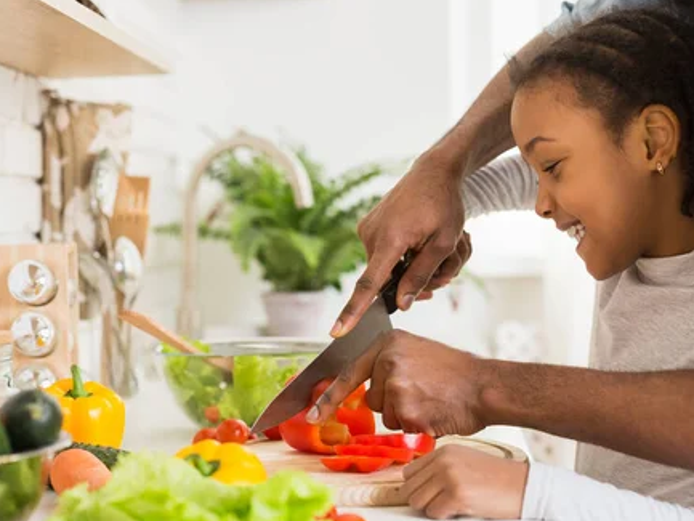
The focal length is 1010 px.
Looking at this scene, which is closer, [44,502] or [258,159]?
[44,502]

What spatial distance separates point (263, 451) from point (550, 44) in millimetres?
707

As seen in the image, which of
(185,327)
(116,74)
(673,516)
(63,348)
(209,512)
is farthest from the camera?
(185,327)

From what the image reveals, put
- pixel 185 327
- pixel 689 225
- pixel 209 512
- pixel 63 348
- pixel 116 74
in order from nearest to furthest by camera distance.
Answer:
pixel 209 512 < pixel 689 225 < pixel 63 348 < pixel 116 74 < pixel 185 327

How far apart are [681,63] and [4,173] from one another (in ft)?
3.52

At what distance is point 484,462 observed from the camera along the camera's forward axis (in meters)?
1.04

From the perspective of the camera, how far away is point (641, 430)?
1.00 m

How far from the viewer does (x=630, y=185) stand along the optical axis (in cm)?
124

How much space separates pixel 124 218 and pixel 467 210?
0.67m

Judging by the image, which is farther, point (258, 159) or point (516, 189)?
point (258, 159)

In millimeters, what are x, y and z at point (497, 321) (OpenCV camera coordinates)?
(480, 194, 3212)

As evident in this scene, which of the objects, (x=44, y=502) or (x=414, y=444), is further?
(x=414, y=444)

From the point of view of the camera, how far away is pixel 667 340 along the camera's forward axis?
4.04 ft

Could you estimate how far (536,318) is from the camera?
10.5 feet

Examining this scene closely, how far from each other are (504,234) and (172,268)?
41.4 inches

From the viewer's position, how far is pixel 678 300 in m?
1.24

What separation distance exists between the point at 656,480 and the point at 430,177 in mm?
535

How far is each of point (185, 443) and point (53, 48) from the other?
636mm

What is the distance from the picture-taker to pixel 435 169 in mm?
1493

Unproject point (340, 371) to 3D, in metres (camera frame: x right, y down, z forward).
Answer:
(-0.01, 0.14, 1.30)

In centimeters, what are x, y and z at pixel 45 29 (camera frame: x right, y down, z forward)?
(-42, -32, 141)

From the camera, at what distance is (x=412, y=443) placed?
1313 mm

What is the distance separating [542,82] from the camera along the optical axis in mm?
1266
